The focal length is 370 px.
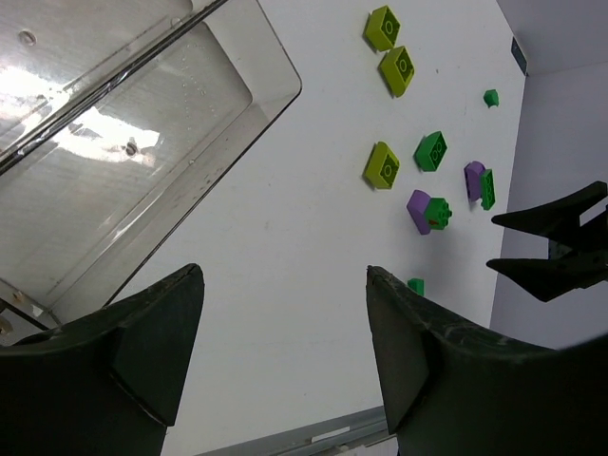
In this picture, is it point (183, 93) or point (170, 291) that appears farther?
point (183, 93)

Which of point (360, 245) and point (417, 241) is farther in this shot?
point (417, 241)

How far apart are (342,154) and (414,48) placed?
0.21 m

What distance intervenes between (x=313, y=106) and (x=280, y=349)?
0.24m

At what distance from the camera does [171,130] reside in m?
0.27

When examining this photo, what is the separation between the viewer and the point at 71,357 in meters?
0.06

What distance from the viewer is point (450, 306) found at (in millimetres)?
639

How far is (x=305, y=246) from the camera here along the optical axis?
14.98 inches

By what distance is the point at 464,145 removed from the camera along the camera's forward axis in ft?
2.04

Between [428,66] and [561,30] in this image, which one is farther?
[561,30]

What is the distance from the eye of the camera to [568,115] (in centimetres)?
80.3

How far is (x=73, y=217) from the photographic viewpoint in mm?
234

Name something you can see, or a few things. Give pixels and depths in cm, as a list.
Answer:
- tray (143, 142): 26.0 cm

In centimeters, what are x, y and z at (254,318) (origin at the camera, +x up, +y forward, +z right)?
(-8.0, 34.2, -3.9)

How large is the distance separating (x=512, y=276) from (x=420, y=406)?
433 millimetres

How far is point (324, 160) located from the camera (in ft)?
1.27

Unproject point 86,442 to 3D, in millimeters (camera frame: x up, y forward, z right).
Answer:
(-41, 72, -41)

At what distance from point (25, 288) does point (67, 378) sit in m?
0.20
